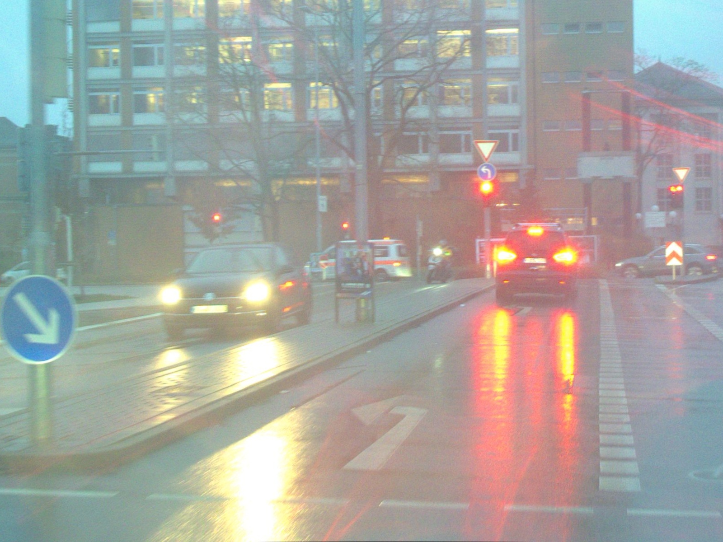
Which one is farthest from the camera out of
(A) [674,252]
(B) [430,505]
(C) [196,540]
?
(A) [674,252]

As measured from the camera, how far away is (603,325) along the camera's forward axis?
50.5m

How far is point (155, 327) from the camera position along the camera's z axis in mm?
10462

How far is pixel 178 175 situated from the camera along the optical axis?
10.4 m

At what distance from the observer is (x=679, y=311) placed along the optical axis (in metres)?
50.1

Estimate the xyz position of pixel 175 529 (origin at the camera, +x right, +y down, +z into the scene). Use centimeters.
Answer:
(-123, 170, 1030)

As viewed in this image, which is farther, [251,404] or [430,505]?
[251,404]

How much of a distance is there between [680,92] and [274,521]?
41.4 m

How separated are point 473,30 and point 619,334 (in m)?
11.0

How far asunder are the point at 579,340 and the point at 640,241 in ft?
12.3

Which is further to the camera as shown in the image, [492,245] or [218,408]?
[492,245]

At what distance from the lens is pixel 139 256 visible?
10503mm

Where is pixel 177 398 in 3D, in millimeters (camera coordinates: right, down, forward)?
(-1236, 850, 10444)

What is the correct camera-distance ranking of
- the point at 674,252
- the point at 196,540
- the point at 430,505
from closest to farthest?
the point at 430,505, the point at 196,540, the point at 674,252

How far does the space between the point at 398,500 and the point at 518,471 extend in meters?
42.3

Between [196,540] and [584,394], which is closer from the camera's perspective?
[196,540]

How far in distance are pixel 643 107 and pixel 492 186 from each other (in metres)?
5.54

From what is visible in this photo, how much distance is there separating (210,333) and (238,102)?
1.57 m

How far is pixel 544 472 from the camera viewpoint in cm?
5053

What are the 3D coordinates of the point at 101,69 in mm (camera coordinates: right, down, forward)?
(-1734, -1336, 10374)

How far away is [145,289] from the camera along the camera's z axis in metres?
10.5

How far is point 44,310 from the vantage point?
34.2 feet

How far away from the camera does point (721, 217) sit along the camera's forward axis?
49675 mm
